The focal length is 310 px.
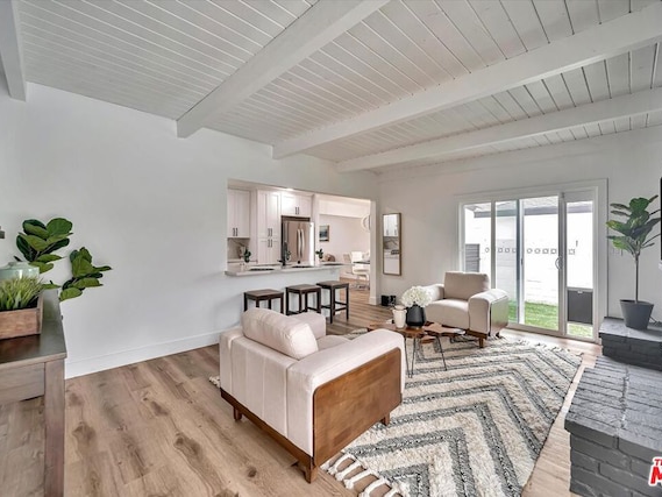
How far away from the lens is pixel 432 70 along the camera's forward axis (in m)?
2.47

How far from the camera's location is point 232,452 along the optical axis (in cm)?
189

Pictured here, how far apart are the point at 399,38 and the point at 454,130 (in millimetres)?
2115

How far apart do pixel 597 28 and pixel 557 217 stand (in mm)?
2933

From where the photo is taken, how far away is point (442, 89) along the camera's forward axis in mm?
2662

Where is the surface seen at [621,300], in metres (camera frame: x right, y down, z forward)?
(3.25, 0.58, 3.41)

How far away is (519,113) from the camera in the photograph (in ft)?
11.0

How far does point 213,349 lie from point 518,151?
201 inches

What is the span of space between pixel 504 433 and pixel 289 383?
1.55 meters

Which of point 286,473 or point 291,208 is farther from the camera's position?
point 291,208

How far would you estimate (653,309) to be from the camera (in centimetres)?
353

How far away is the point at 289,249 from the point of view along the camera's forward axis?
643 centimetres

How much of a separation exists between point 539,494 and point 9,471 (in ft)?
9.54

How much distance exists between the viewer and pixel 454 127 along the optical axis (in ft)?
12.4

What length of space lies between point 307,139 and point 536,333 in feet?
13.8

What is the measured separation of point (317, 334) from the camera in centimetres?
274

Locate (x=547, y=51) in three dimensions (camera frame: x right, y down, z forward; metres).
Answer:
(1.52, -1.38, 2.14)

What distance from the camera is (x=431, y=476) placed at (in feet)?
5.48

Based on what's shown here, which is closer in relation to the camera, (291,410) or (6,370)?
(6,370)

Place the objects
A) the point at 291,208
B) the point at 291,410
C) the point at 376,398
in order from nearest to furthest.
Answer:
the point at 291,410 < the point at 376,398 < the point at 291,208

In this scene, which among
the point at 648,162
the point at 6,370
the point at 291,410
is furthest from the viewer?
the point at 648,162

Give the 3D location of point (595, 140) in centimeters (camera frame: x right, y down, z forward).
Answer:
(344, -141, 397)
